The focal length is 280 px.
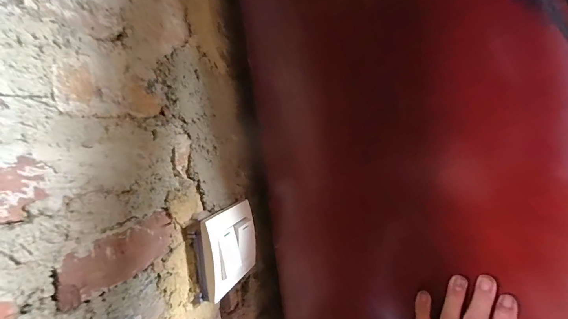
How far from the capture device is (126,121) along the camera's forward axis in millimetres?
233

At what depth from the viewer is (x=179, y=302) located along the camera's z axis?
0.886 feet

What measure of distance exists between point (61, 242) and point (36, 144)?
0.064 m

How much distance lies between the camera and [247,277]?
0.394 metres

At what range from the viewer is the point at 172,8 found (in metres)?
0.302

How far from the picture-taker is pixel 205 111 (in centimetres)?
32.7

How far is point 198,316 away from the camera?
29.5cm

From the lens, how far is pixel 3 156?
159 millimetres

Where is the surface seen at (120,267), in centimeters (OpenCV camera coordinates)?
(-12.6, 8.3, 21.7)

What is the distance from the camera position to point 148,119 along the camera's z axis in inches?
10.16

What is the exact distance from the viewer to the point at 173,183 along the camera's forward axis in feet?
0.894

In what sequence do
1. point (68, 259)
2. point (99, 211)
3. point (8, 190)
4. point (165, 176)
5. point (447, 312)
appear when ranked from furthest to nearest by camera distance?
point (447, 312), point (165, 176), point (99, 211), point (68, 259), point (8, 190)

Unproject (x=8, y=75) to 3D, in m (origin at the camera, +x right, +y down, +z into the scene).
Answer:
(-0.159, -0.049, 0.164)

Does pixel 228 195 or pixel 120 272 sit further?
pixel 228 195

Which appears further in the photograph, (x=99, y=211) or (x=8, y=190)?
(x=99, y=211)

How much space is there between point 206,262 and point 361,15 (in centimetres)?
60.4

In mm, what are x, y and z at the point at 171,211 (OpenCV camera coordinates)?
(-106, 49, 265)

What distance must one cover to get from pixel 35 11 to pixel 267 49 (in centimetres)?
55.0

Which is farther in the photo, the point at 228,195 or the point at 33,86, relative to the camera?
the point at 228,195

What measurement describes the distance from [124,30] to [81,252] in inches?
7.20

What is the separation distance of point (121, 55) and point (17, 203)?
0.137 m

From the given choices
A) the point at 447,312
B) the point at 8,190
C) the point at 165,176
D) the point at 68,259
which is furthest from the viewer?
the point at 447,312

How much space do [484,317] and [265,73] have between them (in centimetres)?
61.1
